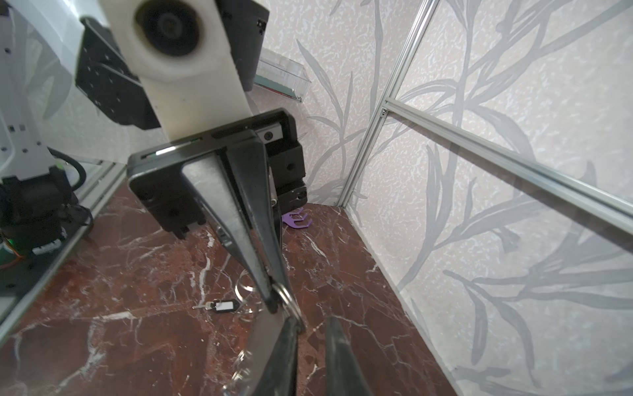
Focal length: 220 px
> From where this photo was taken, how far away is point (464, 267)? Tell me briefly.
Around 48.9 centimeters.
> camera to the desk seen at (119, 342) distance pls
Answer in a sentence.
The camera is 32.9 centimeters from the desk seen at (119, 342).
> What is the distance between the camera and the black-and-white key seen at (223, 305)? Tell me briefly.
Roughly 41.9 centimeters from the viewpoint.
